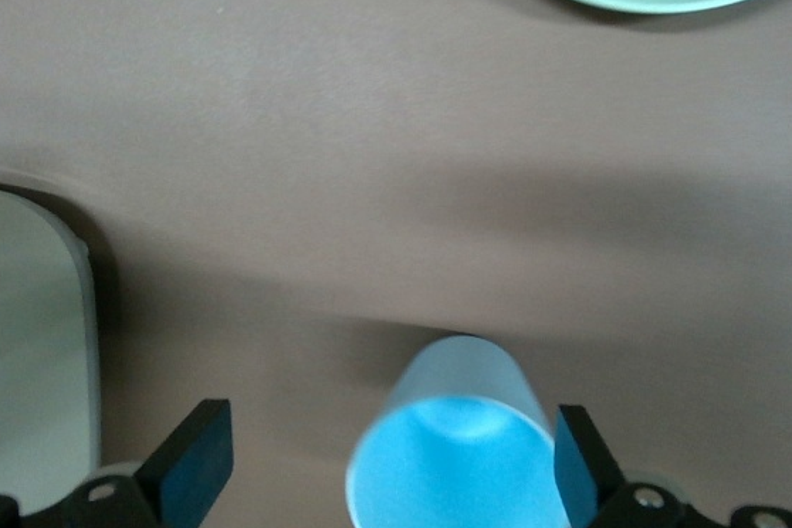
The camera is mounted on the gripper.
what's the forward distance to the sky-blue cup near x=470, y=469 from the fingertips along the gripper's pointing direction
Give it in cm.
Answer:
about 8 centimeters
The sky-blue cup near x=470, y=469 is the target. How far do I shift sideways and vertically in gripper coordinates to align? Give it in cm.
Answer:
3 centimeters right / 6 centimeters down
